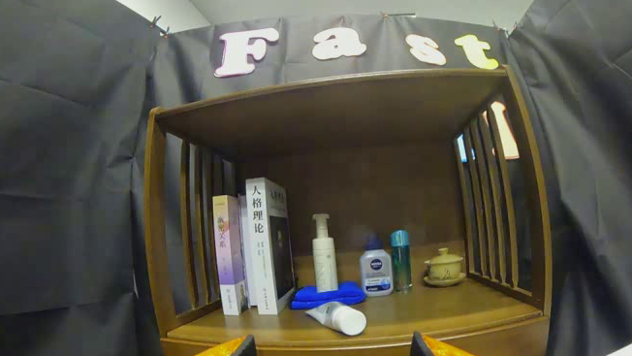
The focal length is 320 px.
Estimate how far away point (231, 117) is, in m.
0.472
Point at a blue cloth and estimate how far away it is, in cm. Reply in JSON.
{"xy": [350, 295], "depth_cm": 55.1}
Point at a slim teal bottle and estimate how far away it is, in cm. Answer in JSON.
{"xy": [401, 263], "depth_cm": 60.0}
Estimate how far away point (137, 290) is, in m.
0.830
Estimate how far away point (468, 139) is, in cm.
59.7
